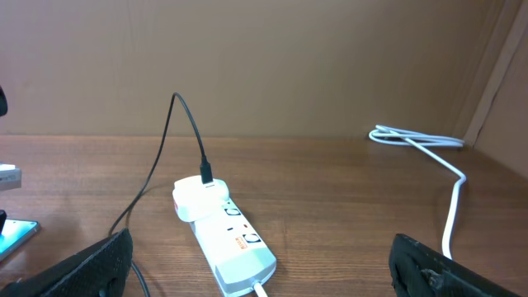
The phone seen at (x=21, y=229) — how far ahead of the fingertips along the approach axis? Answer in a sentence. Along where the gripper points, the separation between its tips and the phone seen at (x=21, y=229) is 186 millimeters.
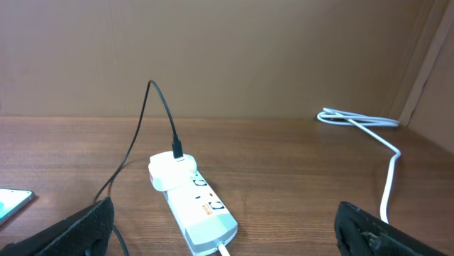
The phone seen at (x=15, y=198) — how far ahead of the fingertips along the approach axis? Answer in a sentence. Along where the gripper points, the separation between its tips and the phone seen at (x=15, y=198) is 189 millimeters.
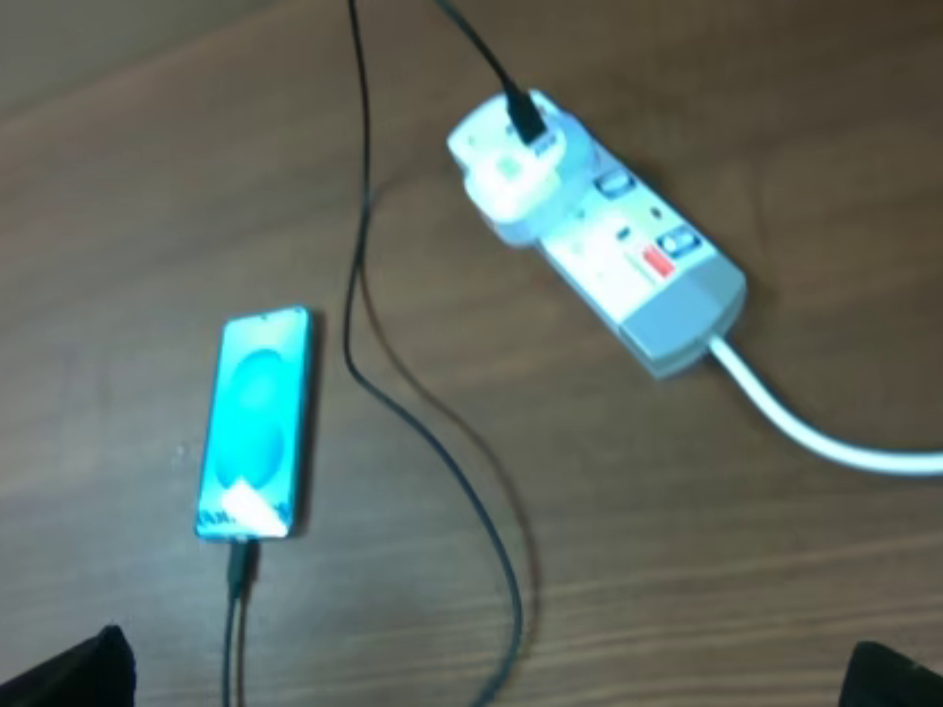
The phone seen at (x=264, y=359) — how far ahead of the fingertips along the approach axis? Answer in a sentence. Along where the gripper points, the separation between its tips and the phone seen at (x=264, y=359) is 361 millimeters.
